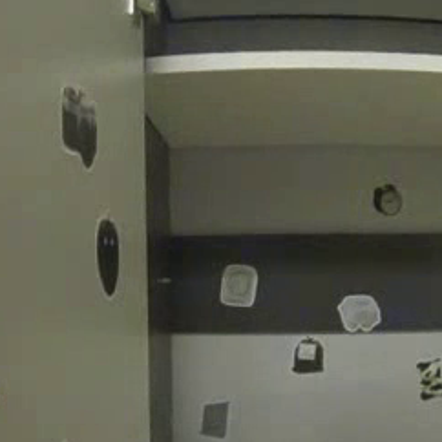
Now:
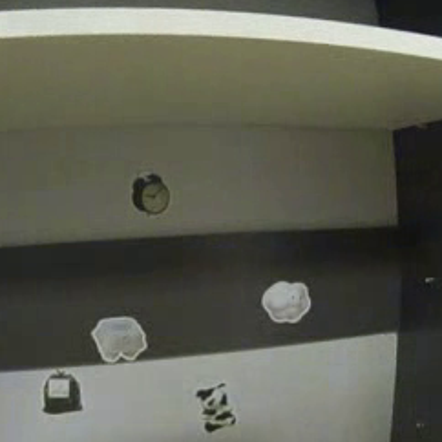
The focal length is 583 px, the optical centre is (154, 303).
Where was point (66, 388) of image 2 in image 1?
[313, 352]
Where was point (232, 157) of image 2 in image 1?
out of view
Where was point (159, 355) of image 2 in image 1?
[389, 329]
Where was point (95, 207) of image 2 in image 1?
[344, 207]
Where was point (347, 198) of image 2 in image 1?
out of view
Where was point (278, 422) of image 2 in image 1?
out of view
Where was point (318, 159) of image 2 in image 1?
out of view
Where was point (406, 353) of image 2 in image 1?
out of view
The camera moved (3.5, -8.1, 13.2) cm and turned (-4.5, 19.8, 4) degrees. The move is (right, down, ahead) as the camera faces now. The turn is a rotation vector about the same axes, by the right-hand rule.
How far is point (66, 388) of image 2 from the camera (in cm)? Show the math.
Same point in image 1: (313, 352)
Lens distortion: too large to triangulate
Estimated depth: about 52.3 cm
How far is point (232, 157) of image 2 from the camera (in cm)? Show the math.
Same point in image 1: out of view, so can't triangulate
Estimated depth: about 51.8 cm
